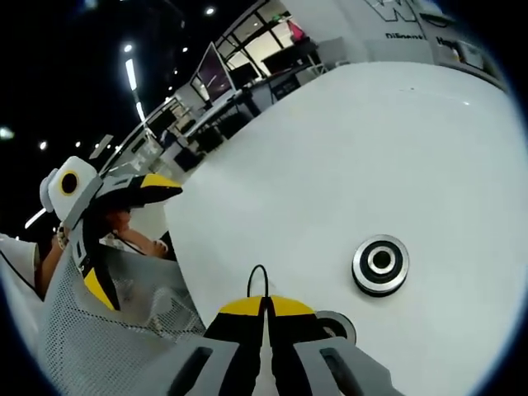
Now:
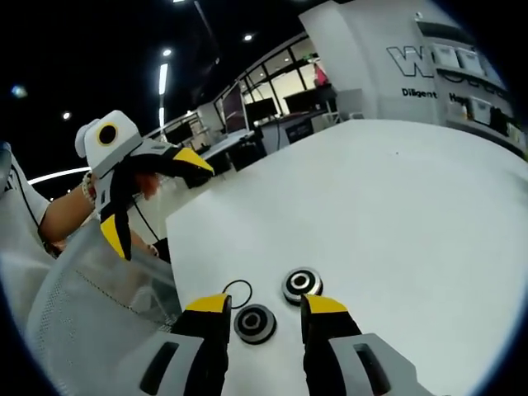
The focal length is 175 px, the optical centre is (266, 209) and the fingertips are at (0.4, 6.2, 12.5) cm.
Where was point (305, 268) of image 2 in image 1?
[382, 238]
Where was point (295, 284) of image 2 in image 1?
[375, 265]
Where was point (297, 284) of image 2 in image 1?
[378, 264]
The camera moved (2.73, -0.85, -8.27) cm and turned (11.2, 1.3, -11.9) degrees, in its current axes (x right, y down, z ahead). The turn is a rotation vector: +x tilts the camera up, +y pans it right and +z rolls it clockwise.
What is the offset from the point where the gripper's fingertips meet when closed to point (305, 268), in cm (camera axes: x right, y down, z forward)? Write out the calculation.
In image 1: (382, 238)
Lens distortion: too large to triangulate
Depth by eye ≈ 17.9 cm
Right of the camera ≈ 4.3 cm
Down from the camera ≈ 6.4 cm
From the fingertips = (right, down, depth) - fingertips = (4.3, 6.4, 17.9) - (0.4, 6.2, 12.5) = (3.9, 0.2, 5.4) cm
Would the fingertips close on that exact spot? no
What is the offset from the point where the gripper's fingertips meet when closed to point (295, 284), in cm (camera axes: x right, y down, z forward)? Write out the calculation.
In image 1: (375, 265)
Lens distortion: too large to triangulate
Depth by eye ≈ 16.5 cm
Right of the camera ≈ 3.0 cm
Down from the camera ≈ 7.6 cm
From the fingertips = (right, down, depth) - fingertips = (3.0, 7.6, 16.5) - (0.4, 6.2, 12.5) = (2.6, 1.4, 4.0) cm
Would the fingertips close on that exact spot? no
